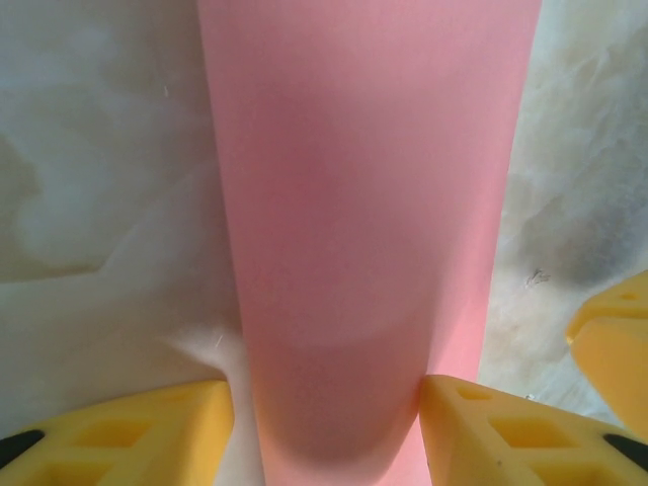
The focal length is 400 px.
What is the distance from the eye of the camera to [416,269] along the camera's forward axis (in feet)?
0.308

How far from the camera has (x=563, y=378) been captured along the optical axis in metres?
0.193

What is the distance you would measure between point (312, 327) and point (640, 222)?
0.534 feet

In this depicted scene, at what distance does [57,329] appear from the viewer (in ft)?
0.220

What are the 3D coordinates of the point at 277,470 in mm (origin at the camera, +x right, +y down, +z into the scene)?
(-11, 61, 108)

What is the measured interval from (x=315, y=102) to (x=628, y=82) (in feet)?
0.378

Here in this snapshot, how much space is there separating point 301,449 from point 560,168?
4.43 inches

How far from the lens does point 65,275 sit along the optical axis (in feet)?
0.211

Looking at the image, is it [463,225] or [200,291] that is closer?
[200,291]

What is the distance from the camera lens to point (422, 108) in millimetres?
79

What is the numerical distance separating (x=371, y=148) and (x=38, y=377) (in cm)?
7.2

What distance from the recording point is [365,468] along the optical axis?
11.0 cm

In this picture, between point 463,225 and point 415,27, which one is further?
point 463,225

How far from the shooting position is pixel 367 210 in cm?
8.1

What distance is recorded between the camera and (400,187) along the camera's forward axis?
3.28 inches

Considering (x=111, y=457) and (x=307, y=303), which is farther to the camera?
(x=307, y=303)

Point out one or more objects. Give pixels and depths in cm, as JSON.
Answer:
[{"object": "paper", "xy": [365, 203], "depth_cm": 8.1}]

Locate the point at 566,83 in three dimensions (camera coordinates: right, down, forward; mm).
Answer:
(69, -45, 109)
